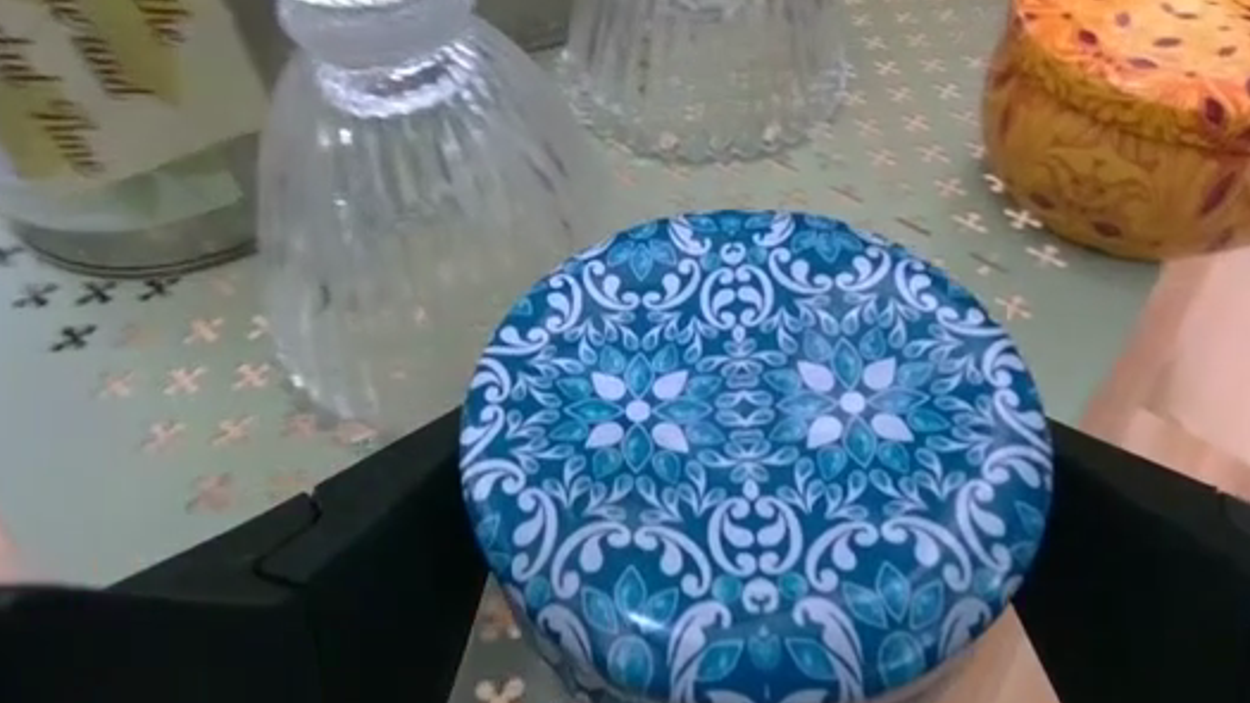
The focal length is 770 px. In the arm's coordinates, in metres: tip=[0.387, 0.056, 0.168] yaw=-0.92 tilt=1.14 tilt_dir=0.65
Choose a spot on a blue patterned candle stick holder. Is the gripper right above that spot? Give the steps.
Blue patterned candle stick holder: pixel (753, 439)
Spot straight below the gripper: (740, 437)
Error right in the image ≈ -0.002 m
Error up in the image ≈ -0.019 m
Image right, in the arm's axes = (cos(yaw), sin(yaw)) = (cos(-0.92), sin(-0.92)) = (0.606, -0.796)
Image up, in the arm's axes = (-sin(yaw), cos(yaw)) = (0.796, 0.606)
Move = error right * image right + error up * image up = -0.002 * (0.606, -0.796) + (-0.019) * (0.796, 0.606) = (-0.016, -0.010) m
Goal = tip + move = (0.387, 0.056) + (-0.016, -0.010) = (0.371, 0.046) m
Distance to move = sqrt((-0.016)^2 + (-0.010)^2) = 0.019 m
Lined up (within 0.02 m)? 0.019 < 0.02, so yes
